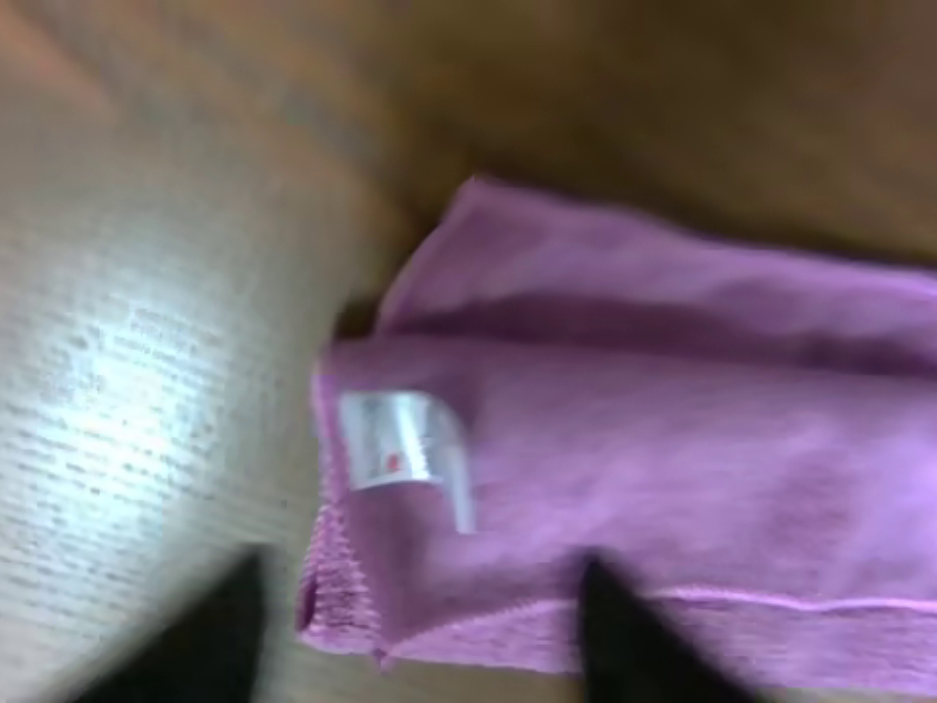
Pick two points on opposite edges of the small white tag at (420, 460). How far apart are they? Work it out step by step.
Real size ~ 2.5 cm
Edge pixels: (350, 470), (466, 454)
Size in the image = sqrt((466 - 350)**2 + (470 - 454)**2) = 117 px
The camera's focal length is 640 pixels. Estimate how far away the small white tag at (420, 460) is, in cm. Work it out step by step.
Depth = focal length * real size / size in the image = 640 * 2.5 / 117 = 13.7 cm
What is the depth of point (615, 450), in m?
0.146
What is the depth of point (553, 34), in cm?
13.5
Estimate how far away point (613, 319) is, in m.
0.156
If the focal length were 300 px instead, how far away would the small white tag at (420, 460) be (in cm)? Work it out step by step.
Depth = focal length * real size / size in the image = 300 * 2.5 / 117 = 6.4 cm
